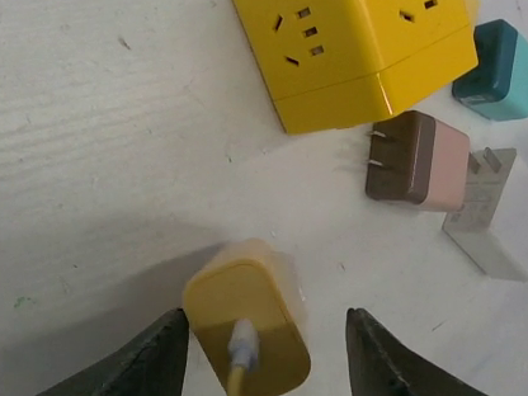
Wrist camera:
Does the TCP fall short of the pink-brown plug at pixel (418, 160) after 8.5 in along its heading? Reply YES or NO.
NO

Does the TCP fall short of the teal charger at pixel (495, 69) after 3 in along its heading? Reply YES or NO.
YES

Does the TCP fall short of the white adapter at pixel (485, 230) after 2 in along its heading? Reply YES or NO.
YES

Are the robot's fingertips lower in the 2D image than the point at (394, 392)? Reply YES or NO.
NO.

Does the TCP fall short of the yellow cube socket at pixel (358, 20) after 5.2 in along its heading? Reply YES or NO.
NO

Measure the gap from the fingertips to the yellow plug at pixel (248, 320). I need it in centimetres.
Roughly 1.4 cm.

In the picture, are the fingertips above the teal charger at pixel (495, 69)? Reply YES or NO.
NO.

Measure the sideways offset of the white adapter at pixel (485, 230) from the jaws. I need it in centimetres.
It comes to 10.6 cm right.

